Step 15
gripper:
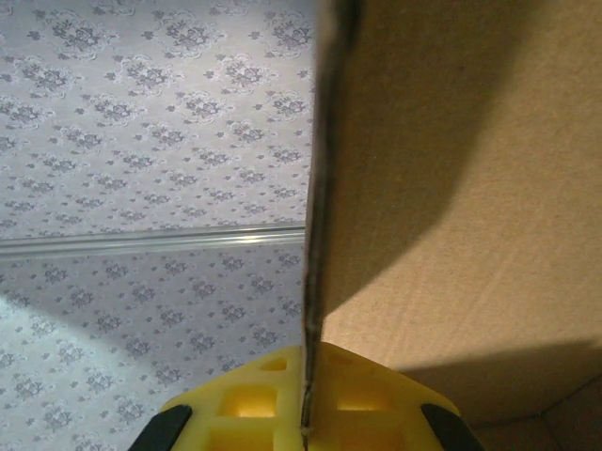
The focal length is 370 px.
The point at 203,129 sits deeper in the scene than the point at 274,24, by 5.5 in.
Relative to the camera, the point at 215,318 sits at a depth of 30.8 in.
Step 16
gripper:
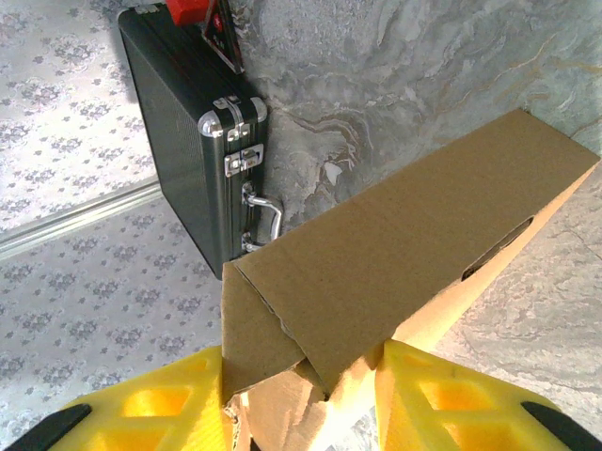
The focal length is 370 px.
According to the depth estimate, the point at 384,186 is 4.6 in from the camera.
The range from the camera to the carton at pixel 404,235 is 4.1 in.
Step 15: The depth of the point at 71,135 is 22.5 in.
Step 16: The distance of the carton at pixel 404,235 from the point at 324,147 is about 7.7 in.
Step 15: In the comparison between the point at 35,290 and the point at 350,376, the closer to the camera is the point at 350,376.
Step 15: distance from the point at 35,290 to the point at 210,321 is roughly 15.3 in
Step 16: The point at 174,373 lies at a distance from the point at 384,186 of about 3.1 in.
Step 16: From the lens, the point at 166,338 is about 29.0 in away.
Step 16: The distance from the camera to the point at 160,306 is 30.1 in.
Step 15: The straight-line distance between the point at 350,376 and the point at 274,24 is 18.5 in.
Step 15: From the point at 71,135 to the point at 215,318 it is 17.2 in.
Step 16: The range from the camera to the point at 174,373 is 3.0 in.
